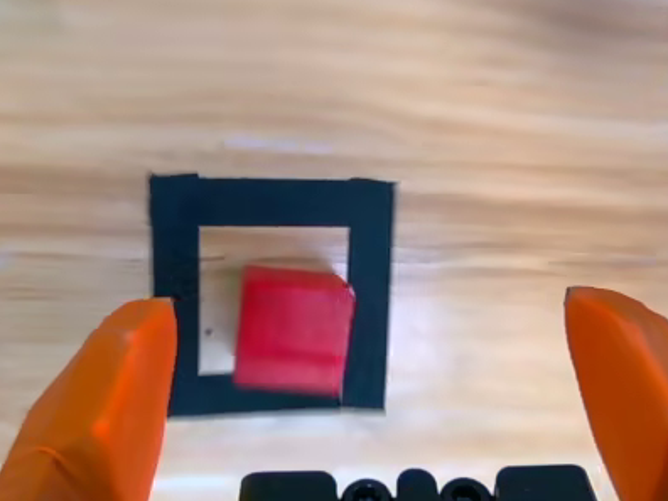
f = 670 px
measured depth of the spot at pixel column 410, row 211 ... 0.288 m.
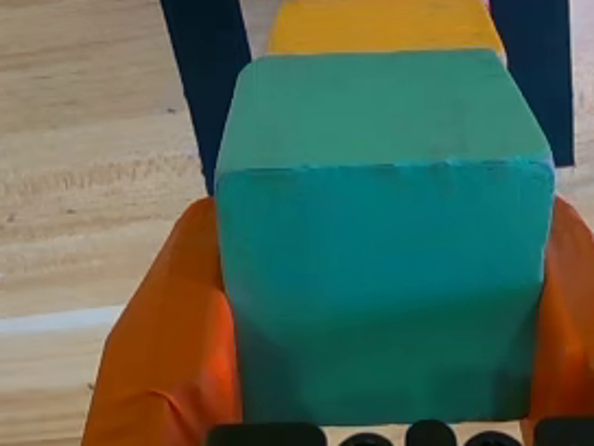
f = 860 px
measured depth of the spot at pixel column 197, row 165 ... 0.241 m.
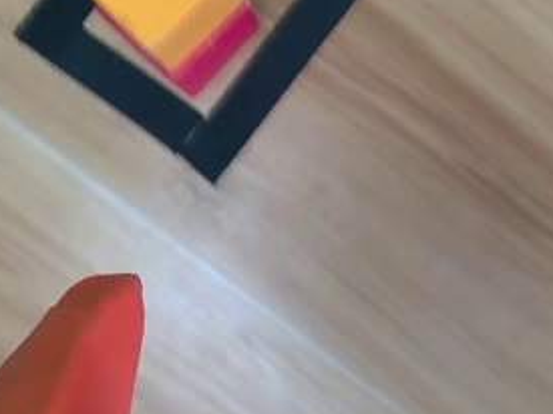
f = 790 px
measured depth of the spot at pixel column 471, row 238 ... 0.320 m.
